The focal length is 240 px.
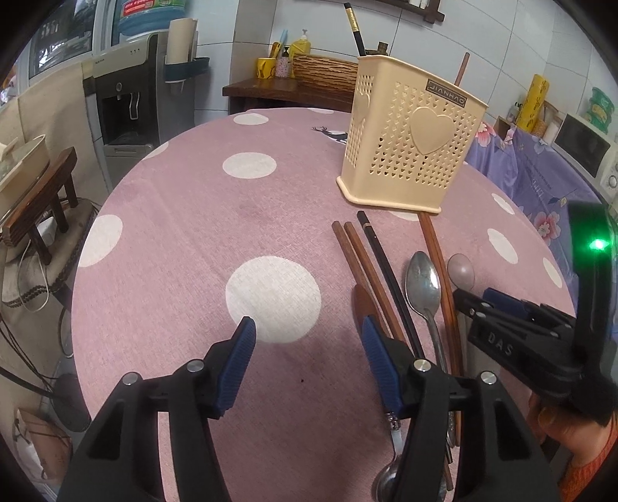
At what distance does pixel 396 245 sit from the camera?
0.720 feet

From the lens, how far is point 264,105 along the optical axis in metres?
0.714

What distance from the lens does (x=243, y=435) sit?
0.331 feet

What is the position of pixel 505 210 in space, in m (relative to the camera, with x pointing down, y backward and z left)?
(-0.102, -0.361, -0.409)

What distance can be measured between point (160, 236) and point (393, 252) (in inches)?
8.43

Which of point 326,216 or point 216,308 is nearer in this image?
point 216,308

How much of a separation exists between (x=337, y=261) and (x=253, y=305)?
0.254ft

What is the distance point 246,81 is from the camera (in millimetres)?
731

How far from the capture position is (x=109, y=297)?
0.133 m

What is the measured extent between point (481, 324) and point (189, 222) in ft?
0.797

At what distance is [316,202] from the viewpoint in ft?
0.795

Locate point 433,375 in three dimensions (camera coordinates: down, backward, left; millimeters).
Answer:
(39, -65, -42)

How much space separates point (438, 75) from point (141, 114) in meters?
1.316

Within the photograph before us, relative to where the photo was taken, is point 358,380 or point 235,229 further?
point 235,229

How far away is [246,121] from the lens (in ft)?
1.250

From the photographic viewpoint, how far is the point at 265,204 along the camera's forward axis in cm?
22.7

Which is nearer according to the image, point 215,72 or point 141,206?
point 141,206

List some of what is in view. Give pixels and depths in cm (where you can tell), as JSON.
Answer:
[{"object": "water dispenser", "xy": [131, 97]}, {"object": "round table", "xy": [173, 216], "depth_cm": 19.7}, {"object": "wooden stool", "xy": [42, 194]}, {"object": "black chopstick", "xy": [355, 29]}, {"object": "cream perforated utensil holder", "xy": [410, 146], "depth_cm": 19.8}]
